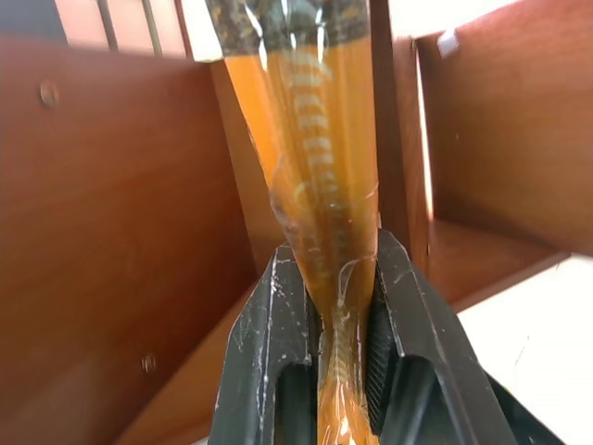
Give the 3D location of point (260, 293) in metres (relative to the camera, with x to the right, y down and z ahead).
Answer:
(-0.007, 0.014, 0.074)

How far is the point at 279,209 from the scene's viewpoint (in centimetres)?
6.3

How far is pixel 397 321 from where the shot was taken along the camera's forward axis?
0.062 meters

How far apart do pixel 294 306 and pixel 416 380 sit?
0.97 inches

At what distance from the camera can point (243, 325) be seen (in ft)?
0.225

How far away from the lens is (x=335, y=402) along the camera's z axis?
0.078 meters

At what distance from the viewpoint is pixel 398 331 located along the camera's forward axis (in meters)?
0.060

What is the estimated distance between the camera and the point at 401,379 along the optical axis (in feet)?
0.199

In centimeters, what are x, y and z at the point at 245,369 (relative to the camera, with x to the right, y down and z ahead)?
(-0.9, 2.5, 6.1)

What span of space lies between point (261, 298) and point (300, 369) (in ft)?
0.055

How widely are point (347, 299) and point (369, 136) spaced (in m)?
0.029

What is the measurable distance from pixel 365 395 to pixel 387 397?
11 millimetres

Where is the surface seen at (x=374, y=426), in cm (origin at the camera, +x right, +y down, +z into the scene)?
(1.6, 4.2, 7.4)

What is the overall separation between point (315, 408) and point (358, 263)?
0.094 ft

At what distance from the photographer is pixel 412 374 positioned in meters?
0.060

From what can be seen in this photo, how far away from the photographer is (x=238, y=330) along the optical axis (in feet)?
0.223

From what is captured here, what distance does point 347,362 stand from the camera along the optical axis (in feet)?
0.236

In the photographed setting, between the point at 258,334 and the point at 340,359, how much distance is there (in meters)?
0.018
